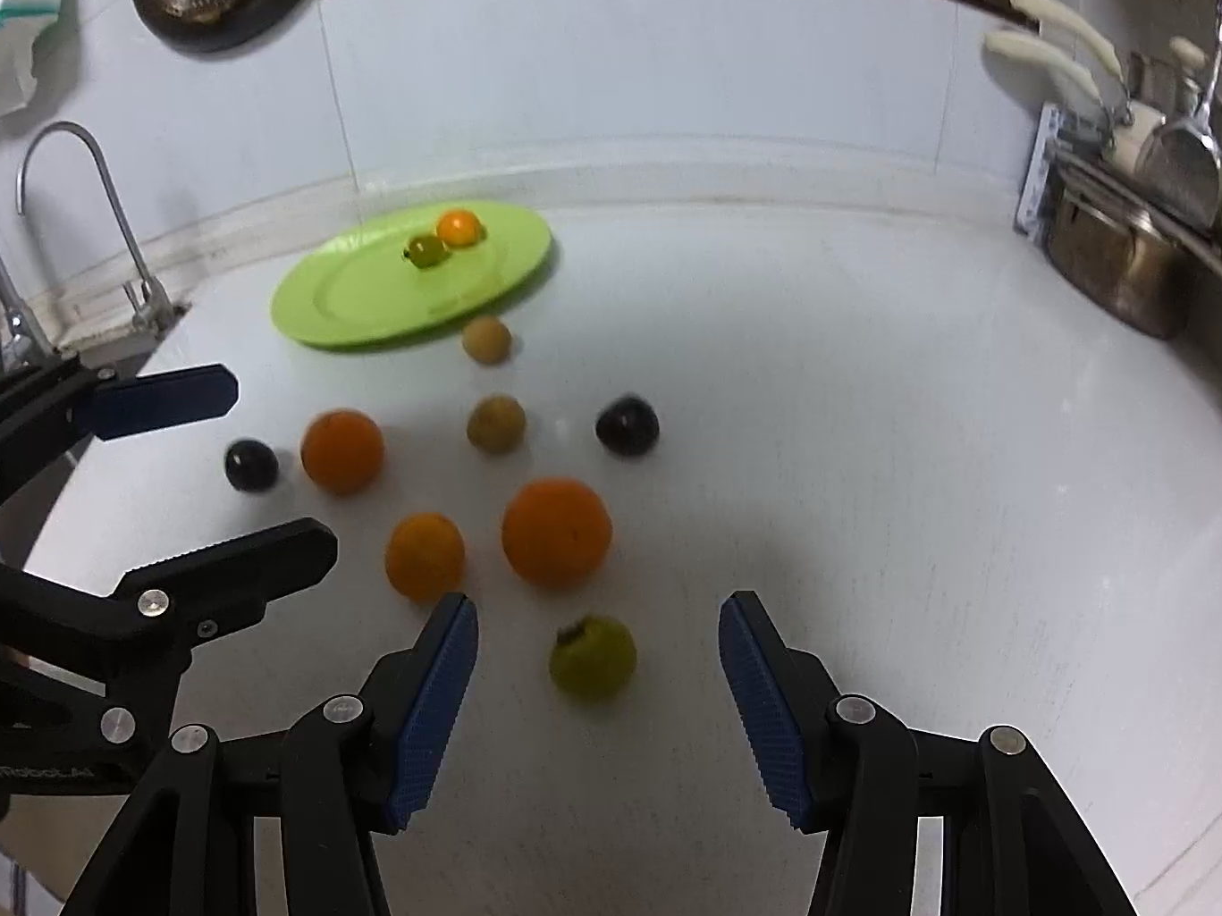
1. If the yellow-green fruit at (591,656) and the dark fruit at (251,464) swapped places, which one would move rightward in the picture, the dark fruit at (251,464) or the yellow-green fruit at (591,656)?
the dark fruit
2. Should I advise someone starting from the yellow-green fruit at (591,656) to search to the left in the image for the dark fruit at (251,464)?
yes
